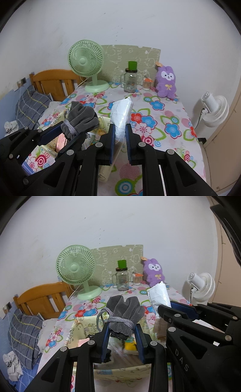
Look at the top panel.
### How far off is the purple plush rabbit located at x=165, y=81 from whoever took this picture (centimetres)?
49.7 cm

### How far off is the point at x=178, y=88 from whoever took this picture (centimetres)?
61.5 cm

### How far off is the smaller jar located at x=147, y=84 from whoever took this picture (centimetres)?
56.9 cm

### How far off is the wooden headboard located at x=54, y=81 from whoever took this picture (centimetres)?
76.3 cm

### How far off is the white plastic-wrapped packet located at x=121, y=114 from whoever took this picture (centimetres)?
12.1 cm

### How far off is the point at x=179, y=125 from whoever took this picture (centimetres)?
33.9 cm

